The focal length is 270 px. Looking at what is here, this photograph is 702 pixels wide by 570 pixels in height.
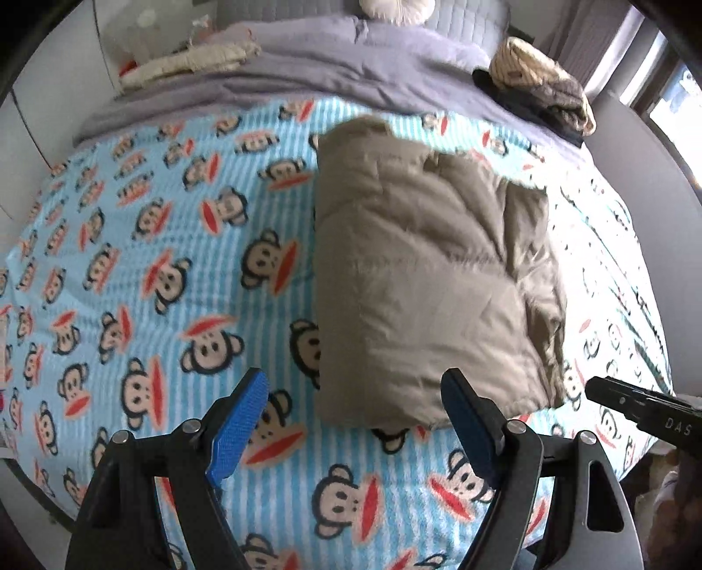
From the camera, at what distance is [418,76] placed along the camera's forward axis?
22.58 inches

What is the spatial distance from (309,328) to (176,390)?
0.542 feet

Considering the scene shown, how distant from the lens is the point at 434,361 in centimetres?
18.5

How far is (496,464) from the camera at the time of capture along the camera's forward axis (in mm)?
63

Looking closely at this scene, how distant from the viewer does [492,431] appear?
0.071 m

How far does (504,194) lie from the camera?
243 millimetres

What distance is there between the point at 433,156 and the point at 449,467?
1.116ft

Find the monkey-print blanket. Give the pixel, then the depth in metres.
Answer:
[166,272], 0.287 metres

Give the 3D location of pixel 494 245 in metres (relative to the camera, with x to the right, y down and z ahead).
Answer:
(0.128, -0.048, 0.218)

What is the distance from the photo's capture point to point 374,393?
0.184 metres

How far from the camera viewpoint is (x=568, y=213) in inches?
17.47

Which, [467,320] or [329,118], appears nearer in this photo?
[467,320]

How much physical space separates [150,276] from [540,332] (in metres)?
0.458

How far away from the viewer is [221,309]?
0.283 m

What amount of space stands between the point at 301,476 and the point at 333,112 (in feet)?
1.912

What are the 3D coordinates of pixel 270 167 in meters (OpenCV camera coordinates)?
(-0.129, -0.205, 0.373)

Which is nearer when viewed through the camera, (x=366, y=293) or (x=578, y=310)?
(x=366, y=293)
